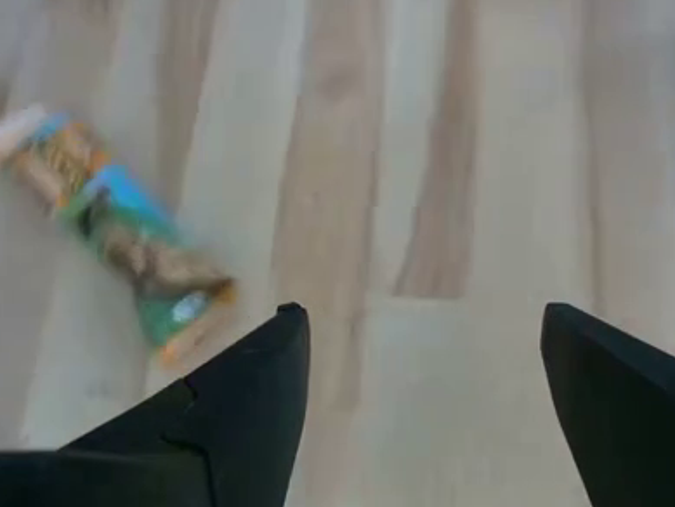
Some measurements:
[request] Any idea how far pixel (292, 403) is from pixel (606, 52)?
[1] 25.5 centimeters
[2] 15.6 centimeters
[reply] 1
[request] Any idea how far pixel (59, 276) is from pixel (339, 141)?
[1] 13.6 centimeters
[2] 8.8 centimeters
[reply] 1
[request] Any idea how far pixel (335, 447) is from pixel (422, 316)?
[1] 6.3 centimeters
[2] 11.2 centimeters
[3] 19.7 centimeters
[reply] 1
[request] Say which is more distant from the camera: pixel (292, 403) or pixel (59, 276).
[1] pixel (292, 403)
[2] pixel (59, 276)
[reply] 2
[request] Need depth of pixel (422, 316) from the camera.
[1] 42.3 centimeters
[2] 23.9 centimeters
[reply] 2
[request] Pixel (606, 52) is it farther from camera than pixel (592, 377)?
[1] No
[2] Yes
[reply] 2
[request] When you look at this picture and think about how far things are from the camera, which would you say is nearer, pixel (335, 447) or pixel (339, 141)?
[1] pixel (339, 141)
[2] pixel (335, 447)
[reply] 2
